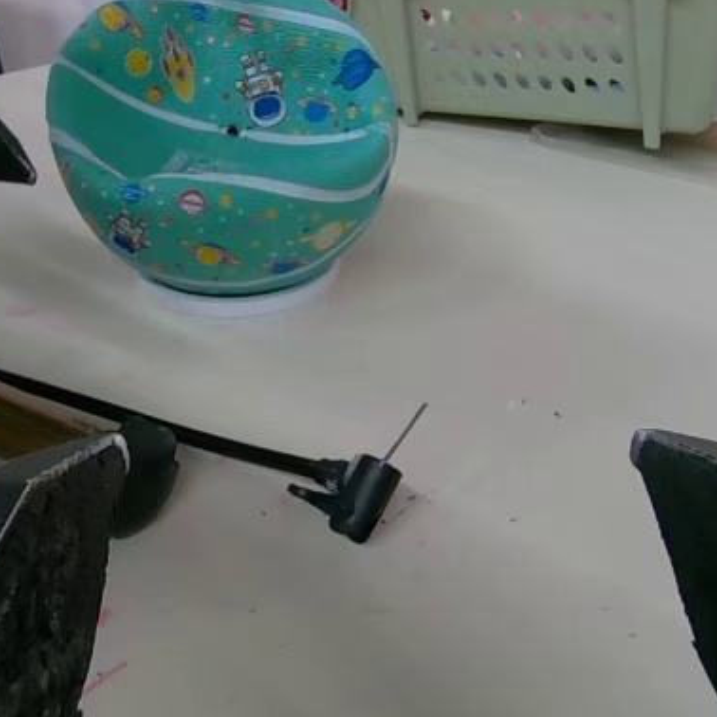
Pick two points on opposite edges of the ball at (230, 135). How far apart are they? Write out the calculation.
Actual size ≈ 17.0 cm
Edge pixels: (87, 18), (356, 238)
Apparent size = √((356 − 87)² + (238 − 18)²) = 348 px
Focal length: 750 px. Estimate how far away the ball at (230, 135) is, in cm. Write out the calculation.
Depth = focal length × actual size ÷ apparent size = 750 × 17.0 ÷ 348 = 36.6 cm
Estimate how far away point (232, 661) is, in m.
0.24
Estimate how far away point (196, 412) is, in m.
0.34
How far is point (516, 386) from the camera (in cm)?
34.2
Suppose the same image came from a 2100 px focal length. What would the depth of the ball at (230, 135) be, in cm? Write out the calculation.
Depth = focal length × actual size ÷ apparent size = 2100 × 17.0 ÷ 348 = 102.6 cm
